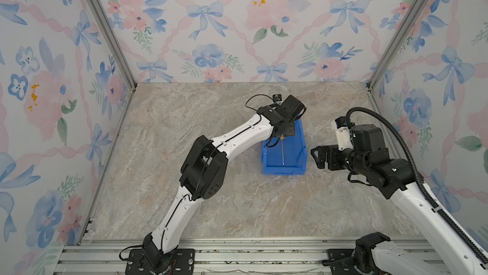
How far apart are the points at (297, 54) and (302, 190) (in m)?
0.591
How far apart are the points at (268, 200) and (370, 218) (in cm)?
34.1
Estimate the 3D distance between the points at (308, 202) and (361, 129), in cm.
39.4
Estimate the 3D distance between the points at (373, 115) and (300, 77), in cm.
70.9
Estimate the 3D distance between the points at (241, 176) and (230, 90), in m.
0.443
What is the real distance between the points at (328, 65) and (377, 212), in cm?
65.1
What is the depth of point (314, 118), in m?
1.108
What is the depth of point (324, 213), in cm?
85.1
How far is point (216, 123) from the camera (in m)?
1.083
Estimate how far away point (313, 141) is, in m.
1.026
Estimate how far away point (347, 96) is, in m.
1.178
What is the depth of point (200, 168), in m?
0.590
